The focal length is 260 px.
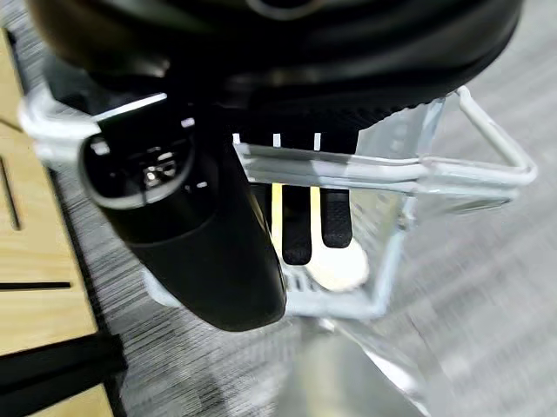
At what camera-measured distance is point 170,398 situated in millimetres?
603

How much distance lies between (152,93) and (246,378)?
671mm

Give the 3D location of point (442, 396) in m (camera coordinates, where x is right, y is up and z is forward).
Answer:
(0.336, -0.374, 0.545)

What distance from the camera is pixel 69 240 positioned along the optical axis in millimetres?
641

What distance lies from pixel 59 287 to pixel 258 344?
0.442m

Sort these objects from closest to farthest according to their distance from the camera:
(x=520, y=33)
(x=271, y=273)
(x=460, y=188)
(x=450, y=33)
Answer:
(x=450, y=33) → (x=271, y=273) → (x=460, y=188) → (x=520, y=33)

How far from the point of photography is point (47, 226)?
60.2 cm

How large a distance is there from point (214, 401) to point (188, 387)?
69 millimetres

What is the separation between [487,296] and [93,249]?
0.952 metres

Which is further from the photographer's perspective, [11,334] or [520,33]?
[520,33]

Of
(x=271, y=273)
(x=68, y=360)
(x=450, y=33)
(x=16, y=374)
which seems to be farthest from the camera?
(x=68, y=360)

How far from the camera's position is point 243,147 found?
0.336ft

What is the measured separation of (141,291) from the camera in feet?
2.158

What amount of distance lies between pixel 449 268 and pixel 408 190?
0.595m

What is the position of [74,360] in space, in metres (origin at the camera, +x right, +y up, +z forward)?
(-0.400, -0.281, 0.510)

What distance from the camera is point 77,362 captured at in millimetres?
514

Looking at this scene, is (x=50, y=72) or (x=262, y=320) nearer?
(x=50, y=72)

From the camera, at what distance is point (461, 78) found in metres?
0.058

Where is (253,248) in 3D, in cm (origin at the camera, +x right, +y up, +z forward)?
(-0.7, -0.8, 6.9)

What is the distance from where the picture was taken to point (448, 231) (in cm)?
61.5

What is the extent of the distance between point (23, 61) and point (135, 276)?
2.642ft

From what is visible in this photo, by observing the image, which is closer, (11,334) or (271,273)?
(271,273)

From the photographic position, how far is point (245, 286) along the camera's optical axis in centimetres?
7.2
